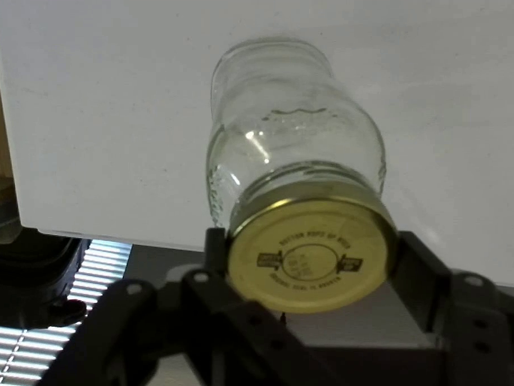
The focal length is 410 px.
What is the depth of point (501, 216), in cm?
37.0
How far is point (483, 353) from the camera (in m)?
0.086
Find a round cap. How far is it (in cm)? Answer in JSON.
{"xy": [313, 233], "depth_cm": 15.0}
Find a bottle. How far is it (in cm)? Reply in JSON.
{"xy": [295, 152], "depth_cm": 16.6}
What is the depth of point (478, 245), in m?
0.388
